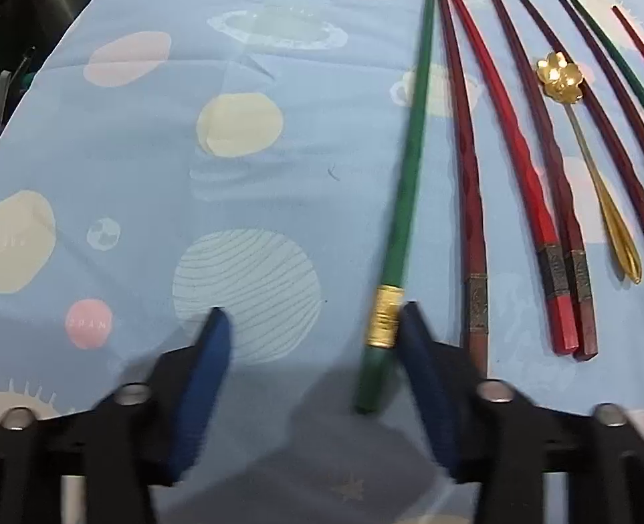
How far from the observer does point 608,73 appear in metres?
0.17

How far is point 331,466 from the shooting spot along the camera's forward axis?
11.1 centimetres

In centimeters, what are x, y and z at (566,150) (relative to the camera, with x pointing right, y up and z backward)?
(10.8, 4.5, -15.3)

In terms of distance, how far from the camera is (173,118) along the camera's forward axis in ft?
0.51

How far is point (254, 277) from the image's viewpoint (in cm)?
13.2

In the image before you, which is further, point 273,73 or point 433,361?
point 273,73

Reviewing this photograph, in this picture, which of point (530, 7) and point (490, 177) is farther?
point (530, 7)

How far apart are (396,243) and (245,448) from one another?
8.2cm

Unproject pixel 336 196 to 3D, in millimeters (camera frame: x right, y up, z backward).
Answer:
(5, 23, -143)

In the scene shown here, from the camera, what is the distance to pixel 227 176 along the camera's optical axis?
146 mm

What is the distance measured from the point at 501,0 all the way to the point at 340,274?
0.653ft

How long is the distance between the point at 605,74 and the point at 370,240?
176 millimetres

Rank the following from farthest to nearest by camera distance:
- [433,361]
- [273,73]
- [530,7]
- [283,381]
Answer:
[530,7]
[273,73]
[283,381]
[433,361]

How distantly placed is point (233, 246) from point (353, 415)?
67 mm

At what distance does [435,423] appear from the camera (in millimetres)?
86

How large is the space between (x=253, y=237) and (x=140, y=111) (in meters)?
0.08

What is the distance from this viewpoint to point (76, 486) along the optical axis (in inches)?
4.08

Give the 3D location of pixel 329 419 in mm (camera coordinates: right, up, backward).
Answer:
(2, -47, -116)

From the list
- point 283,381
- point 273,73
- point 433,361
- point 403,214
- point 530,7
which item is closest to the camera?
point 433,361

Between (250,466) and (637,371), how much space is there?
139 mm

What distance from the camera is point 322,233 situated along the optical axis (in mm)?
138

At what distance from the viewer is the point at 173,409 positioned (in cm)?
7.6

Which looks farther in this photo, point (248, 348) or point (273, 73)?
point (273, 73)
